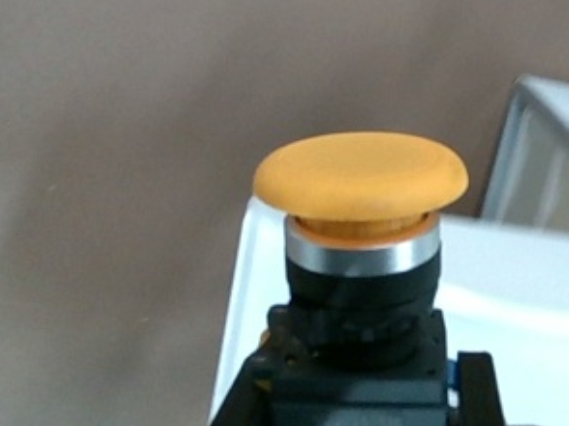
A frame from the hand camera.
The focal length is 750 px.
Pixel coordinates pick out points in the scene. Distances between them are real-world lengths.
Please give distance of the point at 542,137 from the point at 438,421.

Approximately 29.9 cm.

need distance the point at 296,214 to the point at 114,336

Approximately 42.5 cm.

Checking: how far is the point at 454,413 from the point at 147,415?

Approximately 46.6 cm.

